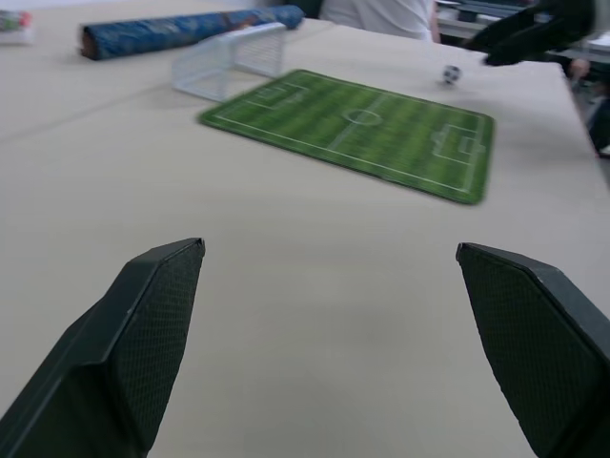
Tell me the distance between the camera and the spot at pixel 177,65. In cm, please. No need to be exact.
Answer:
34cm
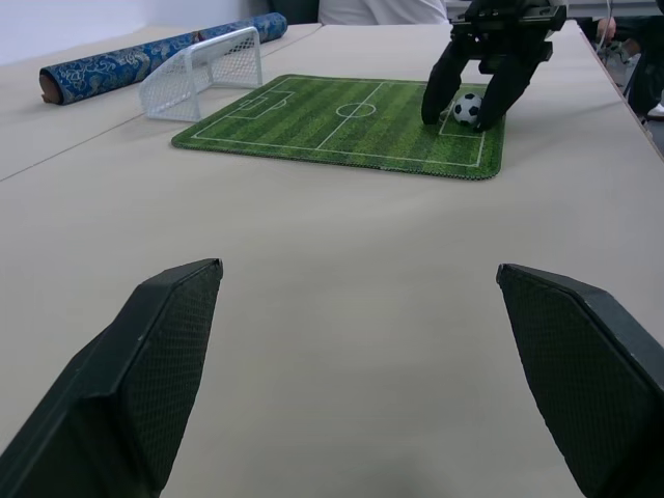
Tell me the distance between the camera and the spot at pixel 182,139. In cm, please. No need to be exact.
Answer:
31cm
